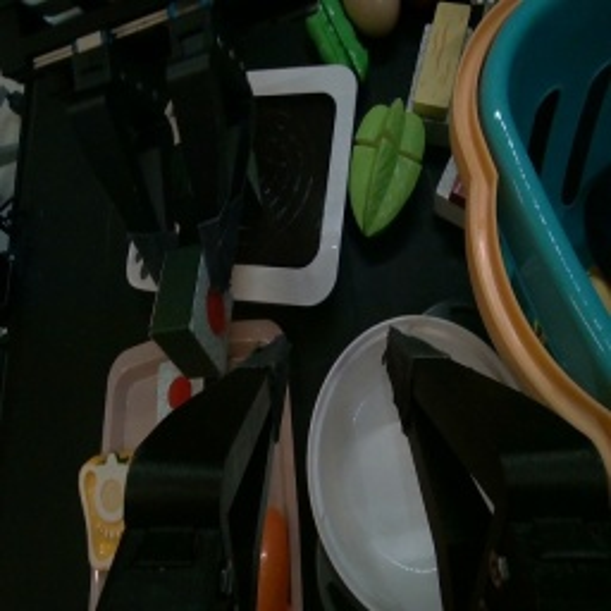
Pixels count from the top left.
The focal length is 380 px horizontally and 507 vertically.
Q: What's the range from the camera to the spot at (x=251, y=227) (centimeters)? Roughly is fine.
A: 33 cm
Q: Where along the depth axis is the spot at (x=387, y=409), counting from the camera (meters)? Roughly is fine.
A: 0.29 m
